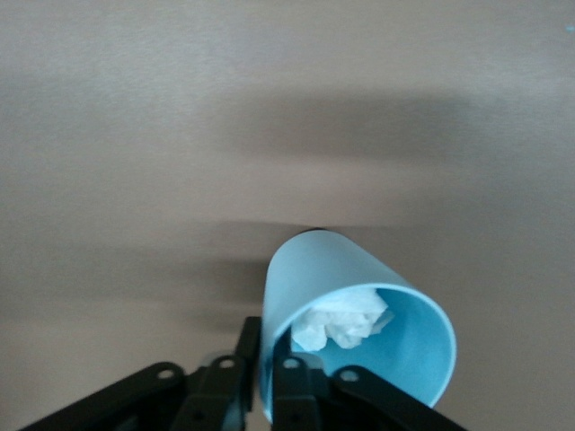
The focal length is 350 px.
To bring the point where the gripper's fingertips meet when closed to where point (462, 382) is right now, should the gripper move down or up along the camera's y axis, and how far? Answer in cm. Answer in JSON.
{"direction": "down", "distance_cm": 5.2}

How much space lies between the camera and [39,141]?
0.605 ft

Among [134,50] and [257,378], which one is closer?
[257,378]

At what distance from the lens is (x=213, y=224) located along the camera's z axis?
20.1cm

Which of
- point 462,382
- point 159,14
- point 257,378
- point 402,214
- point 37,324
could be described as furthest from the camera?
point 462,382

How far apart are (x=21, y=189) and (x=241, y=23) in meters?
0.15

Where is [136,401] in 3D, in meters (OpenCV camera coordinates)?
(-0.045, 0.053, 0.100)

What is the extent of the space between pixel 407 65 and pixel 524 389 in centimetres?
23.5

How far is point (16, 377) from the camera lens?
0.23 m

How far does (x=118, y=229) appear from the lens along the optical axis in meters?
0.20

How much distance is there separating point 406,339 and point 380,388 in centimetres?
6.4

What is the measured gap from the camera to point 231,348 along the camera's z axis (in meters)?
0.23

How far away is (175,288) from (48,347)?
0.10 meters

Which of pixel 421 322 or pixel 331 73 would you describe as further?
pixel 331 73

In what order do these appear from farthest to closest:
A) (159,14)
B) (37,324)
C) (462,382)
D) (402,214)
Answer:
(462,382)
(37,324)
(402,214)
(159,14)

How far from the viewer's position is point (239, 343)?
138 millimetres

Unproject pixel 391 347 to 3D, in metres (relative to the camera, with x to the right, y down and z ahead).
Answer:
(0.049, 0.063, 0.170)

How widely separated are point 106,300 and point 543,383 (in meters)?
0.30

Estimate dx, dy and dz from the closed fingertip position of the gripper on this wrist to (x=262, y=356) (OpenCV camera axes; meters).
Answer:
(0.000, -0.012, -0.037)

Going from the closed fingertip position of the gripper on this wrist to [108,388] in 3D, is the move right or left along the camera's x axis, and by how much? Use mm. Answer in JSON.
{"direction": "left", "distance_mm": 45}

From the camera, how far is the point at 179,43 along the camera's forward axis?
17.0 cm

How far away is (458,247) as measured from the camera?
0.21m

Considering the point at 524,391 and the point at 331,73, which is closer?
the point at 331,73

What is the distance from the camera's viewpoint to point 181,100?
0.586ft

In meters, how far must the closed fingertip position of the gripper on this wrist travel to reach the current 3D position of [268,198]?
0.08

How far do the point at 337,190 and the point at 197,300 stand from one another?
0.361 ft

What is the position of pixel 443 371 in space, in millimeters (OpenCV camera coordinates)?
(62, 61, 139)
